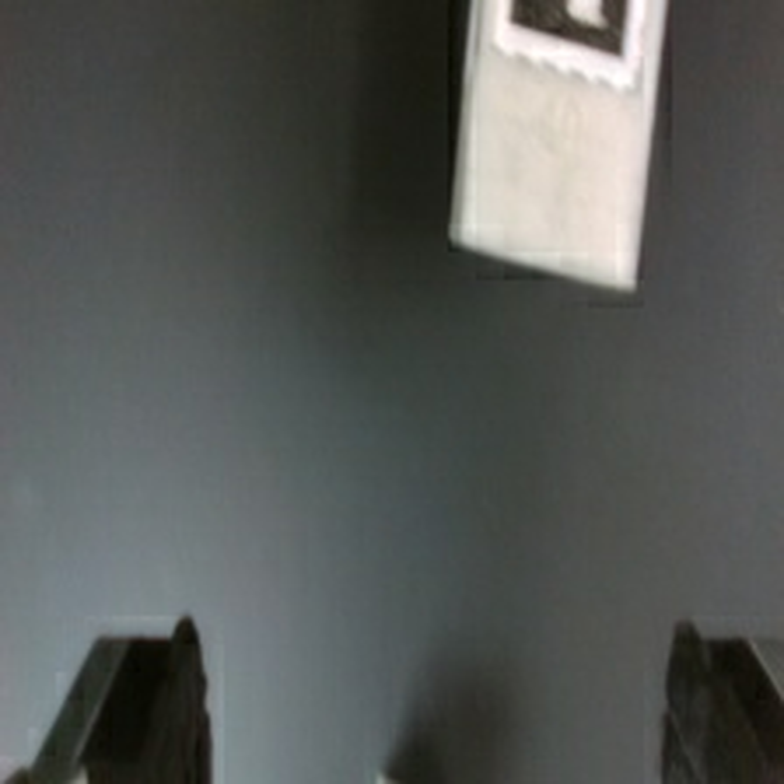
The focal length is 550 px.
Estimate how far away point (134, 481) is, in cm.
13.6
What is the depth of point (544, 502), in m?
0.133
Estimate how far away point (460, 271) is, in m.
0.130
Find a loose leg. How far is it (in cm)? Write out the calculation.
Position in the image: (561, 148)
Endpoints: (454, 125), (649, 147)
Span in pixels = √((649 − 454)² + (147 − 125)²) = 196 px
Physical span ≈ 3.4 cm
Distance from the camera = focal length × physical span / span in pixels = 550 × 3.4 / 196 = 9.5 cm
